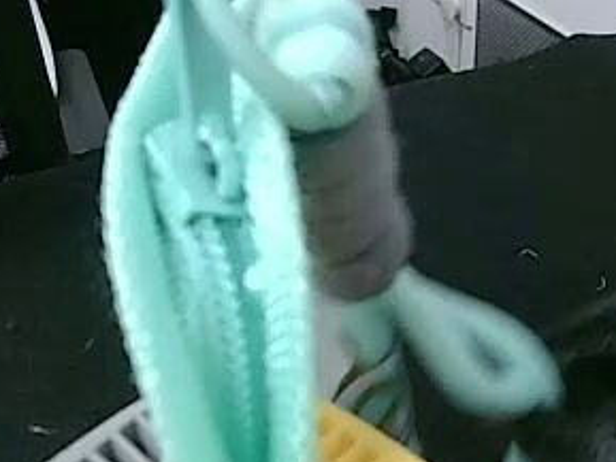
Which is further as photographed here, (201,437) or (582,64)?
(582,64)

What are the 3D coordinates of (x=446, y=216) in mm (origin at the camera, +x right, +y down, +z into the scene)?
(56, -6, 396)

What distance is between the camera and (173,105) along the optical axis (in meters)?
0.111

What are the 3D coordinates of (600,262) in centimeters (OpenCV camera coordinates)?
(11.0, 1.2, 37.0)

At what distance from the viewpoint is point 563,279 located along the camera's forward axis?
36.5 cm

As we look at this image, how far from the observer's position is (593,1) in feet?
4.314

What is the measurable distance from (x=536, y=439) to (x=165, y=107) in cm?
7.8

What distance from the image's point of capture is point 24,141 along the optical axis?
0.721m

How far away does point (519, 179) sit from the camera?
0.411 m

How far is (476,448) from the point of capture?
1.019ft

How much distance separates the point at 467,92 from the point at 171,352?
0.382 meters

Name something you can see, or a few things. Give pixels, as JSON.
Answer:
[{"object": "zipper band", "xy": [231, 363]}, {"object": "grey bead", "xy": [350, 186]}]

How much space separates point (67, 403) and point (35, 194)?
0.409 feet

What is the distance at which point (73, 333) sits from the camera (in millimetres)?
362

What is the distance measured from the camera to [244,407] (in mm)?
104

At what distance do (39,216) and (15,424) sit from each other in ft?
0.371
